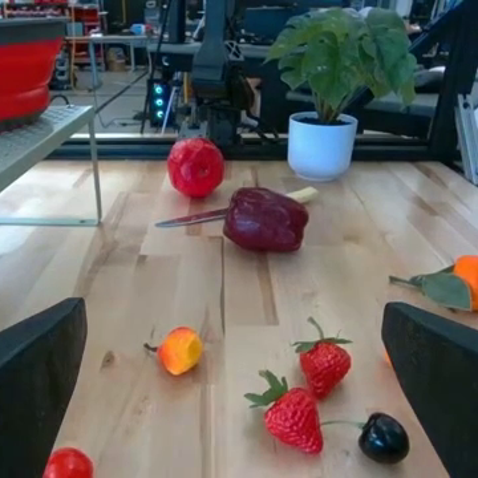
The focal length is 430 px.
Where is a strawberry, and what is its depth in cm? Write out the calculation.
Pixel: (292, 422)
Opposite edges: (273, 436), (304, 391)
Size in the image = sqrt((304 - 273)^2 + (436 - 391)^2) = 55 px
Actual size: about 3.2 cm
Depth = focal length * actual size / size in the image = 430 * 3.2 / 55 = 25.0 cm
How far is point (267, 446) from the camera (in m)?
0.262
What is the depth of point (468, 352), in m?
0.078
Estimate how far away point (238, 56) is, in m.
0.676
